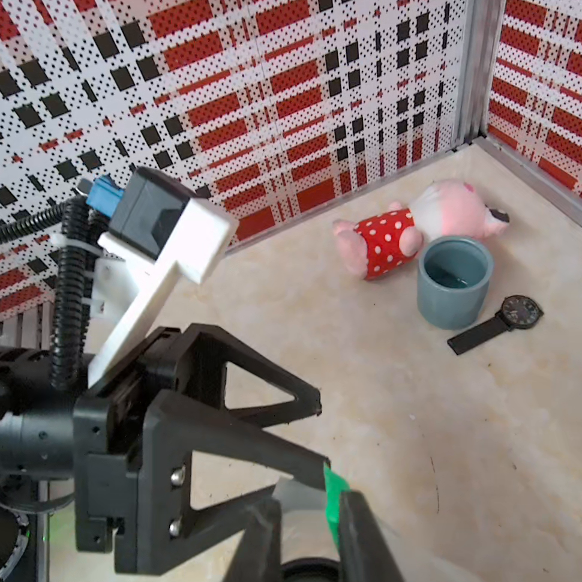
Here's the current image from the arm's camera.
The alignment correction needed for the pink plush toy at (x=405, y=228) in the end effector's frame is 0.115 m right and 0.055 m down.
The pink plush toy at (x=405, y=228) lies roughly 0.427 m from the fingertips.
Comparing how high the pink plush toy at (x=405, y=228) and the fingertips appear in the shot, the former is higher.
